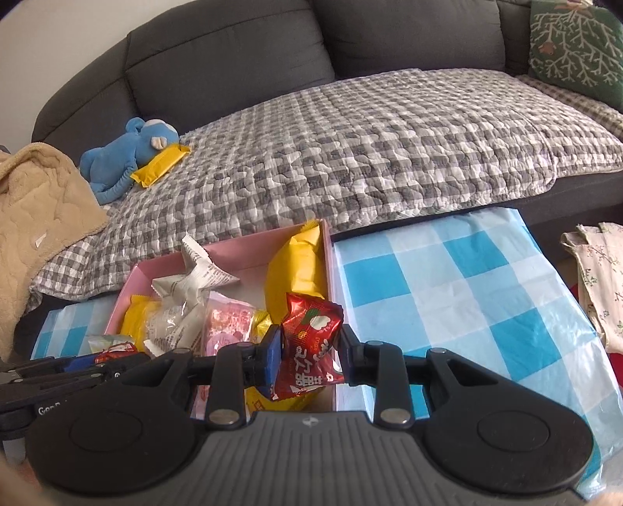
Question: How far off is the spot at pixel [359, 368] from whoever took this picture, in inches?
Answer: 3.7 inches

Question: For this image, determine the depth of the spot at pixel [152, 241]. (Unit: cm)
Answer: 36.1 centimeters

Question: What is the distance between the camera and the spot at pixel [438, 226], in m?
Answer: 0.309 meters

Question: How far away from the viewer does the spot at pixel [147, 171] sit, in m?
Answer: 0.493 meters

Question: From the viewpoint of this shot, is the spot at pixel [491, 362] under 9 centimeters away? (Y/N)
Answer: N

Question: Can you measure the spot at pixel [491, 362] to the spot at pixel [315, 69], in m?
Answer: 0.772 meters

